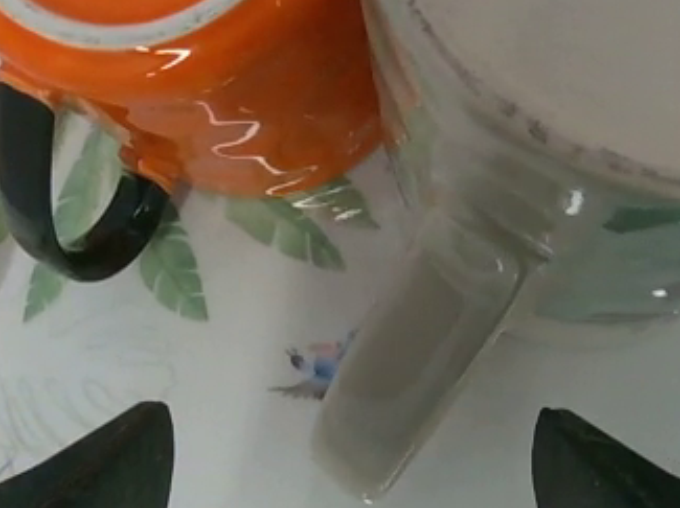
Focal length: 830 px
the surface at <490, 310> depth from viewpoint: 12.6 cm
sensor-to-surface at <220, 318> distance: 22.6 cm
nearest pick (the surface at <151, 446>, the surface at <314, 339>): The surface at <151, 446>
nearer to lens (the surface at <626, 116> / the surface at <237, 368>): The surface at <626, 116>
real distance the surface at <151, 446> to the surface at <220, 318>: 9.4 cm
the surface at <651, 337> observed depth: 20.6 cm
